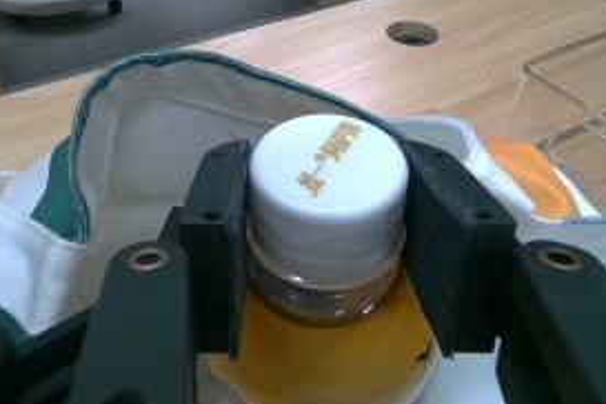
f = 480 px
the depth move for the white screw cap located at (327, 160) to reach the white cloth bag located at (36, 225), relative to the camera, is farther
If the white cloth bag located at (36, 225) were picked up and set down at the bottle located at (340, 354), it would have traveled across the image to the right.
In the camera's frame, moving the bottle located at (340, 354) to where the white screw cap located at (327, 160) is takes 0.002 meters to the left, 0.032 meters up and 0.002 meters forward.
